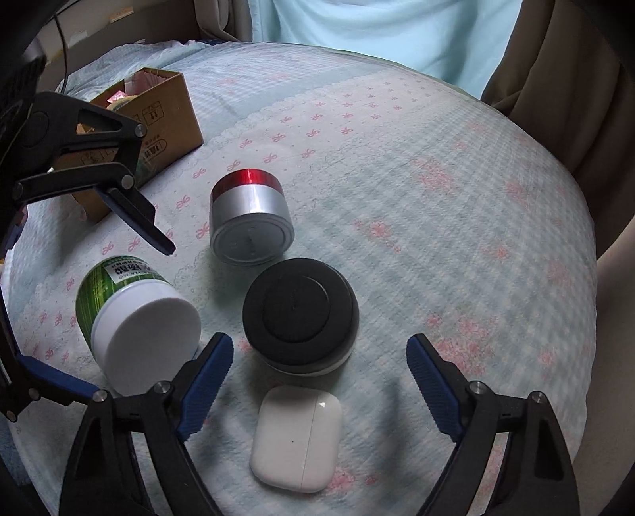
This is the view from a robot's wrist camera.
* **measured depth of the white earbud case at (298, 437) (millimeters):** 94
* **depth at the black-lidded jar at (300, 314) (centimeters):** 9.9
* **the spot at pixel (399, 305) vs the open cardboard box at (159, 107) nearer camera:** spot at pixel (399, 305)
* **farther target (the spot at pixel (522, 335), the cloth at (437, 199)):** cloth at (437, 199)
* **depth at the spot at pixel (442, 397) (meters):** 0.069
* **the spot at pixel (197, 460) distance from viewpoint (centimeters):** 9.3
